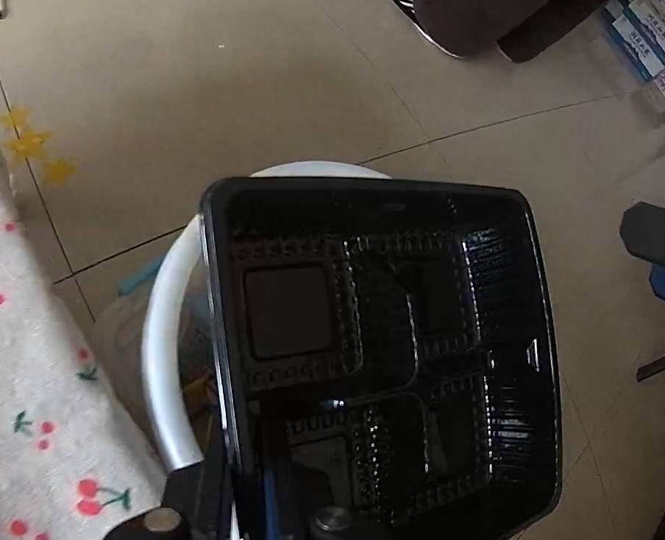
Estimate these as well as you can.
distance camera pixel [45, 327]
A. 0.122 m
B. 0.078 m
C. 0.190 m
A. 0.122 m
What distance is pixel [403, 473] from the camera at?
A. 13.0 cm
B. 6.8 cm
A. 13.0 cm
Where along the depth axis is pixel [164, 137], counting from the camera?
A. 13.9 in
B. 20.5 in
B. 20.5 in
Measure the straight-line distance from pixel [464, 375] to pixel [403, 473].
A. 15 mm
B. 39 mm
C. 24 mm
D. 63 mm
B. 39 mm
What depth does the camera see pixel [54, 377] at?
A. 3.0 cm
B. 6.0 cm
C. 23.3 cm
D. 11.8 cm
D. 11.8 cm
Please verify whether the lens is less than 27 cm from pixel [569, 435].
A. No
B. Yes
A. No
